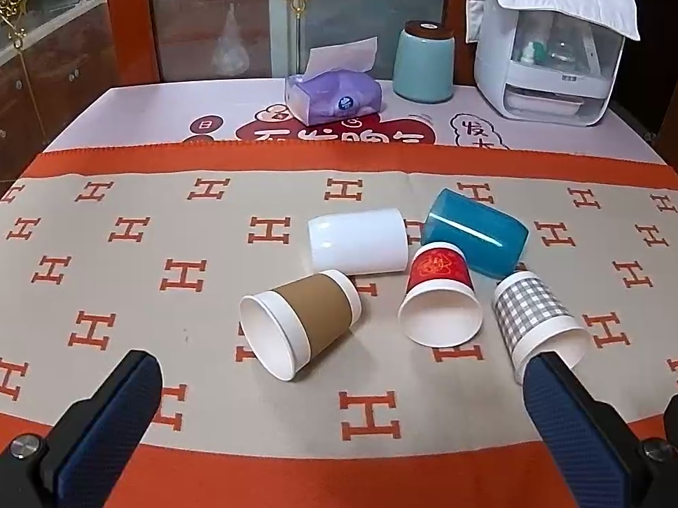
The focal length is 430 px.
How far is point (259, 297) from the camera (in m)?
0.320
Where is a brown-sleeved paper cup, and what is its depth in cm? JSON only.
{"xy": [291, 322], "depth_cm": 31.3}
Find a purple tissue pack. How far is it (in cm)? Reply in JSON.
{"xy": [333, 95], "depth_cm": 65.3}
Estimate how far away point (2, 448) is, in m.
0.257
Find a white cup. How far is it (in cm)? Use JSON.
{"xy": [361, 241], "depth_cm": 40.2}
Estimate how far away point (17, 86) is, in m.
1.064
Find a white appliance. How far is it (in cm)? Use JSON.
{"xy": [551, 26], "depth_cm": 61.7}
